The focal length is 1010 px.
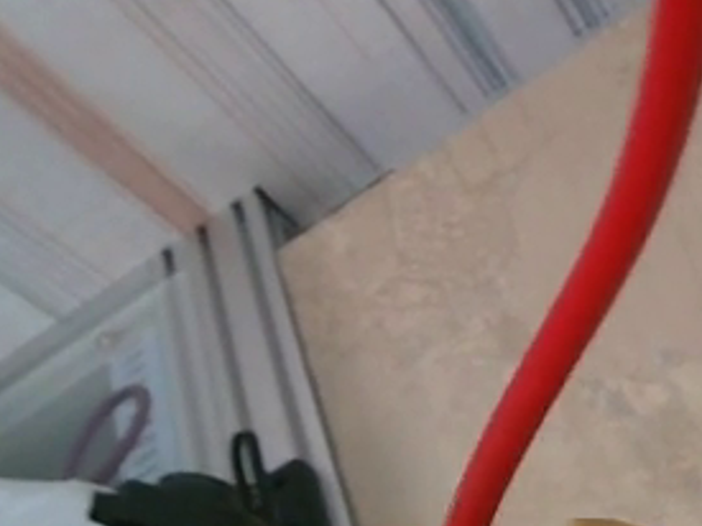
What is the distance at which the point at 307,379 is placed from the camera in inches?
22.76

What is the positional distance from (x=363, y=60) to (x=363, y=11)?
35mm

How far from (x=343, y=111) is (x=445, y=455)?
0.265 meters

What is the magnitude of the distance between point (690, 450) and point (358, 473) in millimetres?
175

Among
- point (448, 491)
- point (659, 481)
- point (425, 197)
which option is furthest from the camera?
point (425, 197)

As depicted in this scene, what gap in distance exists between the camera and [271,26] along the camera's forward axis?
0.618m

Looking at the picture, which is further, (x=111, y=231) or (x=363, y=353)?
(x=111, y=231)

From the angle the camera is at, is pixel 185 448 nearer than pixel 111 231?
Yes

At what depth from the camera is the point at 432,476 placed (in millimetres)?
499

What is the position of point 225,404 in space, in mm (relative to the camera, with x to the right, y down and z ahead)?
(-70, 81, 604)

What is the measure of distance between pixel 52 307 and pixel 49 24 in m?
0.222

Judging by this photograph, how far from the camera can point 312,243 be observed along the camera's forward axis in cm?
63.9

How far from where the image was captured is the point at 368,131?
68.7 cm

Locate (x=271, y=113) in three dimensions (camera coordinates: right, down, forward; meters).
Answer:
(-0.050, -0.097, 0.661)

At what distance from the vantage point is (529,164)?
569 mm

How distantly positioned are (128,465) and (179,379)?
57mm

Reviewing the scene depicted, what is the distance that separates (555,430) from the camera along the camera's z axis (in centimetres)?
47.3

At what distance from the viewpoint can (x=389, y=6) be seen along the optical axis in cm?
62.5

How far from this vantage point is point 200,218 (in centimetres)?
70.7

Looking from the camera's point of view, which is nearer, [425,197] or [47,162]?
[425,197]

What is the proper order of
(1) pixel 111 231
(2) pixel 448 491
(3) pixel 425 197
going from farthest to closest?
(1) pixel 111 231 > (3) pixel 425 197 > (2) pixel 448 491

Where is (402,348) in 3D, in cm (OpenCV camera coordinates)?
(2.9, 4.6, 55.2)

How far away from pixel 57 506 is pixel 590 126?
0.342 metres
